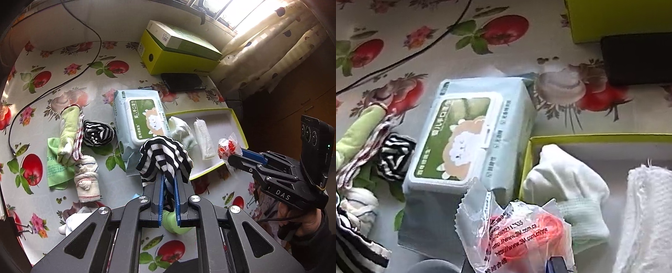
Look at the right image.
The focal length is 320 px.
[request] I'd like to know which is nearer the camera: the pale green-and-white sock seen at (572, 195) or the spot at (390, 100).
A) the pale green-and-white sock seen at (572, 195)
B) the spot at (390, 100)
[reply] A)
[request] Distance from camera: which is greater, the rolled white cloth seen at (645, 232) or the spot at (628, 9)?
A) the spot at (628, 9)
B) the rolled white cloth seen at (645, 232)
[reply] A)
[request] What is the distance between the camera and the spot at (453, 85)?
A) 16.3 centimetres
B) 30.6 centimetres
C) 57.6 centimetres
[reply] B)
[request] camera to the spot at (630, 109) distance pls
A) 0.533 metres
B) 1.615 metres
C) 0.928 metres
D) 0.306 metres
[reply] D)
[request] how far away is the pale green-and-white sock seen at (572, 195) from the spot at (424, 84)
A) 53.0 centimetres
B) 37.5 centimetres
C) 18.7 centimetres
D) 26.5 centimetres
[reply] D)
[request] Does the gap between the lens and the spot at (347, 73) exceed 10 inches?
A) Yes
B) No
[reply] A)
